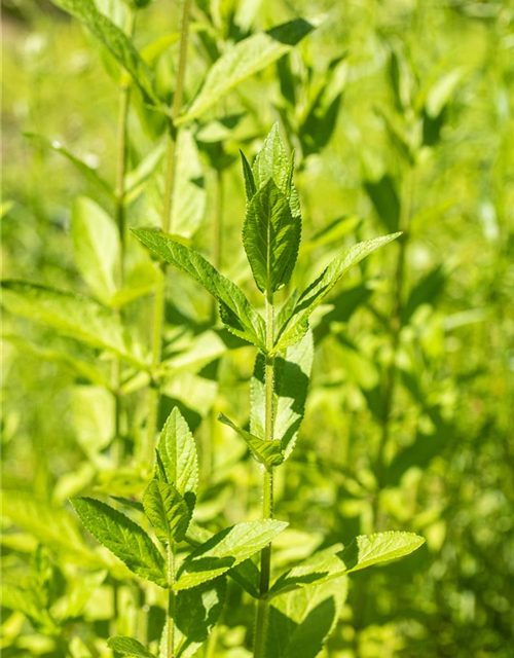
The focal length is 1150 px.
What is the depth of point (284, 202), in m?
0.439
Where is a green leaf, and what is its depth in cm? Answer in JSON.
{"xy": [347, 558], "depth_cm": 46.2}
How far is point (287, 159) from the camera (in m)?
0.451
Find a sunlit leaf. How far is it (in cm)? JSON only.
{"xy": [226, 551], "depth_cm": 46.1}
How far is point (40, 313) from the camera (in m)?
0.592
